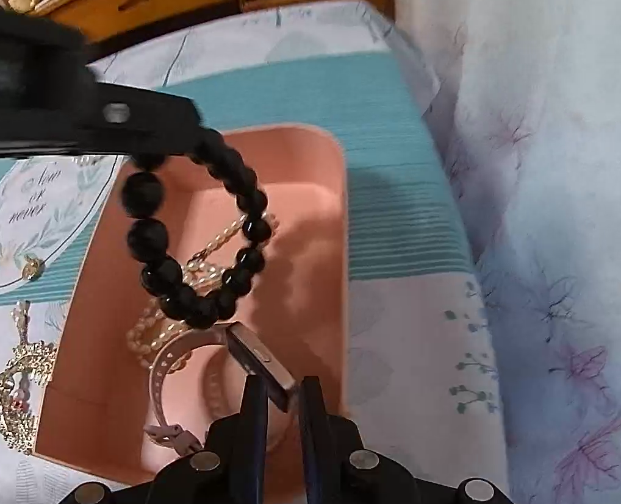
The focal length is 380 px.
**Question:** quick q: the point at (247, 188) farther from cam than the point at (402, 202)? Write 1 for yes and 0 for no.
**Answer:** 0

**Question:** How far is the point at (3, 318) located from the point at (146, 403) (inches)? Leave out the unit.
**Answer:** 6.2

**Question:** Camera-to-point at (215, 234) range (inches)? Leave out the unit.
**Answer:** 8.3

**Question:** Let me know the depth of the point at (213, 13). I need it in inches. Leave out the unit.
**Answer:** 29.6

**Question:** From the camera's point of view, which is nearer: the point at (3, 318) or the point at (168, 375)?
**Answer:** point at (168, 375)

**Question:** From this vantage point, how far off is the point at (146, 403) (inches)? Leave out the unit.
**Answer:** 6.4

